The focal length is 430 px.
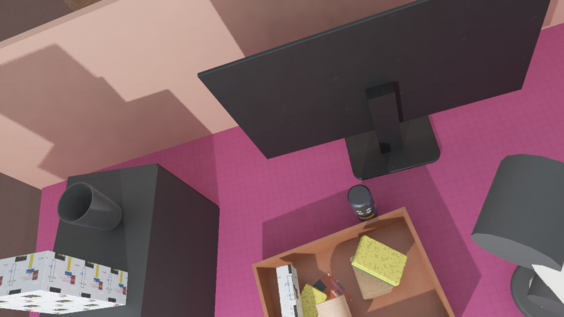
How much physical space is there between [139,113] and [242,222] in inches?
15.85

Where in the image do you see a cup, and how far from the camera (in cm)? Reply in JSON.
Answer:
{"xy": [80, 203], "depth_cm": 88.3}

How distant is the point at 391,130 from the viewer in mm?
1008

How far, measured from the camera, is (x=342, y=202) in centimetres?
110.3

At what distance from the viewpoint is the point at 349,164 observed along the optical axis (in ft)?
3.741

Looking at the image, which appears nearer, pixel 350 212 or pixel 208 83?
pixel 208 83

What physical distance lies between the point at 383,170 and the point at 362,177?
0.055m

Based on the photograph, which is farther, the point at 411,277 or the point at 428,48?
the point at 411,277

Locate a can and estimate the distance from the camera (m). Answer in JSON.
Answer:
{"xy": [362, 202], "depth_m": 0.949}

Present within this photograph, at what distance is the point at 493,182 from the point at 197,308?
0.714m

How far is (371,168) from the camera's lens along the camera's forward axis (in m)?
1.107

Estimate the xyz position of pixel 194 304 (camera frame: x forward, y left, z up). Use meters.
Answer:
(1.003, 0.201, -0.336)

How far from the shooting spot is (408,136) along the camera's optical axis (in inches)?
43.70

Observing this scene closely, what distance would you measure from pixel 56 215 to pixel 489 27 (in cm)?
130.7

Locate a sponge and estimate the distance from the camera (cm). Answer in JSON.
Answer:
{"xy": [379, 260], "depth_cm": 92.4}

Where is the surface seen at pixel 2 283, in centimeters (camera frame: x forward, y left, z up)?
(67.7, 43.5, -19.5)

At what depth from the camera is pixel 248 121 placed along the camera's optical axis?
937 mm

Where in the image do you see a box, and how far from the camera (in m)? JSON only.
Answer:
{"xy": [59, 283], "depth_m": 0.684}

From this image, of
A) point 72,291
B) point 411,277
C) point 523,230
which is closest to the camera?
point 523,230

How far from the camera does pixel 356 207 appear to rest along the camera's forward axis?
95.4cm

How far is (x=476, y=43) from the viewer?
80.8 cm
